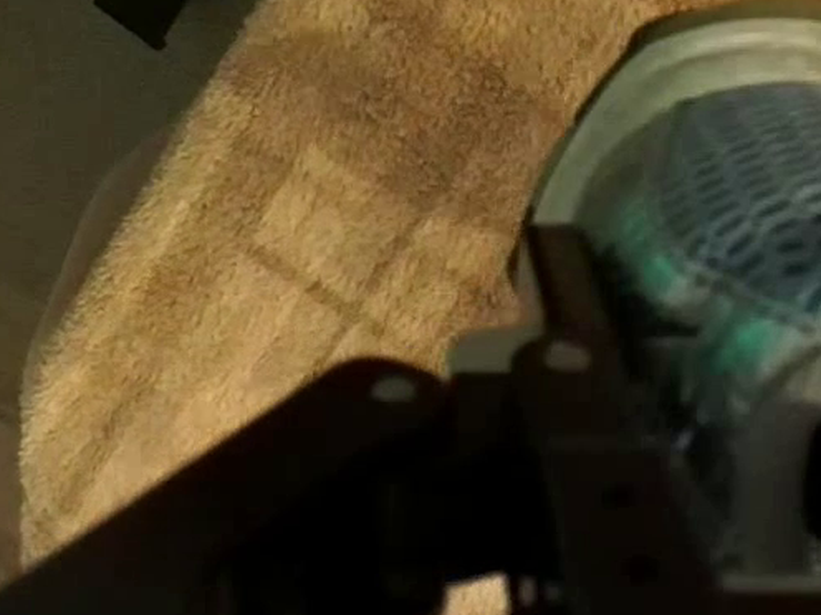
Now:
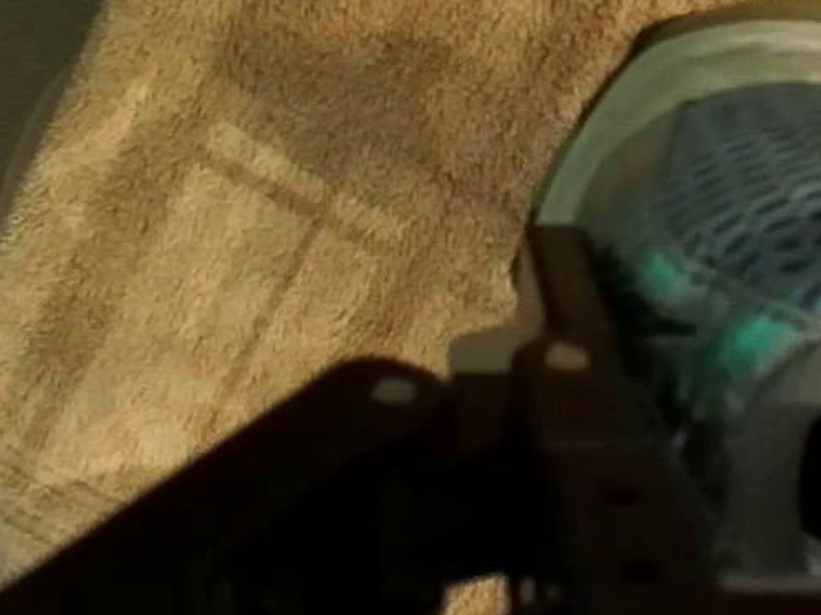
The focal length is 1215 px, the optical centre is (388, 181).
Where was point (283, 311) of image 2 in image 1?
hidden
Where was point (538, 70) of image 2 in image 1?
hidden
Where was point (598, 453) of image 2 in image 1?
on the gripper
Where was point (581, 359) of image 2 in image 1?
on the gripper
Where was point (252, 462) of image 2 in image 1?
on the gripper
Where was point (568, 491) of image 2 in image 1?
on the gripper
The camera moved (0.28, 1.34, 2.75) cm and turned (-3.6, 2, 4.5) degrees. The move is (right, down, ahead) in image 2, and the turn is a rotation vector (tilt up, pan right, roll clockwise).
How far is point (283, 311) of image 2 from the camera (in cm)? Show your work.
Match in image 1: hidden, so can't triangulate
Estimated depth ≈ 39.8 cm
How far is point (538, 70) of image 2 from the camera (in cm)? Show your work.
Match in image 1: hidden, so can't triangulate
Estimated depth ≈ 36.7 cm
